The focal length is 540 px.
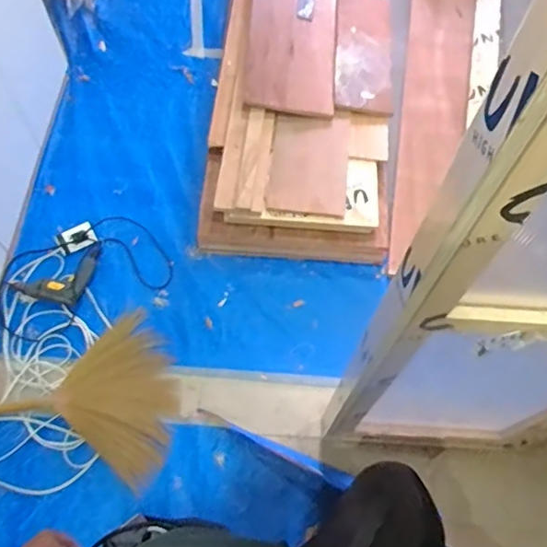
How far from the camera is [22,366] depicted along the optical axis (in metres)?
1.608

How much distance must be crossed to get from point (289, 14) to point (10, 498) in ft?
6.041

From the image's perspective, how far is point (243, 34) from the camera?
6.648 feet

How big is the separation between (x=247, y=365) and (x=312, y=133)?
0.818 meters

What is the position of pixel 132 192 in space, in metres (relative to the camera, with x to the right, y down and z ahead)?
(-0.506, -0.292, 1.944)

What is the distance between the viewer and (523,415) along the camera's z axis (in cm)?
134.8

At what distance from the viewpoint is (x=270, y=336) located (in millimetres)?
1706

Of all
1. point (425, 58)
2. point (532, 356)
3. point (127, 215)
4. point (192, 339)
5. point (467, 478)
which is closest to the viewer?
point (532, 356)

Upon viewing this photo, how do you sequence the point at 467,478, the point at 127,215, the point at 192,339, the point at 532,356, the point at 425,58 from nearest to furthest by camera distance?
the point at 532,356 → the point at 467,478 → the point at 192,339 → the point at 127,215 → the point at 425,58

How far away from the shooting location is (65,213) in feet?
6.175

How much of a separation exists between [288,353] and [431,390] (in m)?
0.451

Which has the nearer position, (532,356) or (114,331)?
(532,356)

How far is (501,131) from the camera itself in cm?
44.0

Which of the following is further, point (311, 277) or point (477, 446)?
point (311, 277)

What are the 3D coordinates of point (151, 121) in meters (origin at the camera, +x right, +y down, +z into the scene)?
(-0.470, -0.587, 2.089)

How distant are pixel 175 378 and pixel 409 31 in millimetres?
1672

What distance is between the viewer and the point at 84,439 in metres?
1.530

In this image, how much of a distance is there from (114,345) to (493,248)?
129.2cm

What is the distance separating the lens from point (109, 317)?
172.1 centimetres

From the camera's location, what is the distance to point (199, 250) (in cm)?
179.2

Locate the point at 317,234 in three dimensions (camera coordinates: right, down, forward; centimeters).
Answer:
(14.1, -12.6, 175.3)

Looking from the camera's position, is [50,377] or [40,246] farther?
[40,246]

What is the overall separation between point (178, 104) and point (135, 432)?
1.256 metres
